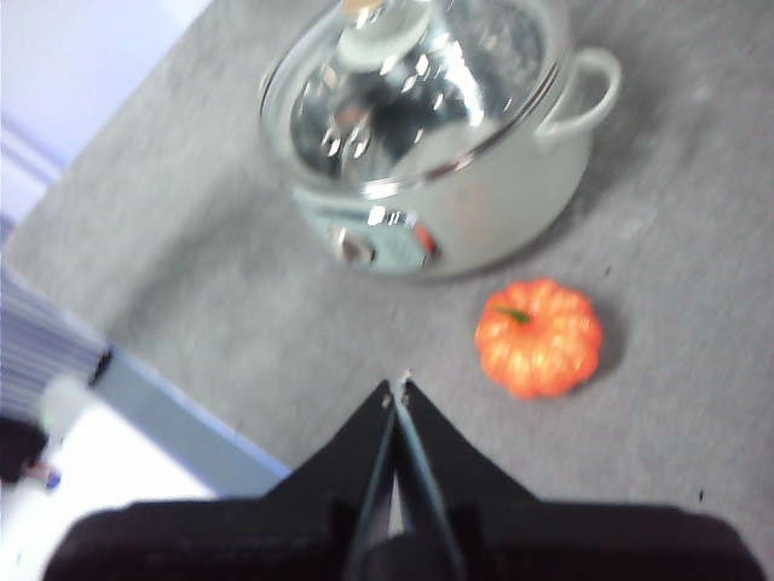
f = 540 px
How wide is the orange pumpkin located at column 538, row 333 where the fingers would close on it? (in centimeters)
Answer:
8.1
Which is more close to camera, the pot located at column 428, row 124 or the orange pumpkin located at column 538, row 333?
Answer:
orange pumpkin
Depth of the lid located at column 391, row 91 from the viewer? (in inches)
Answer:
20.1
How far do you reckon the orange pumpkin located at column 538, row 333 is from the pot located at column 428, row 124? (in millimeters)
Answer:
271
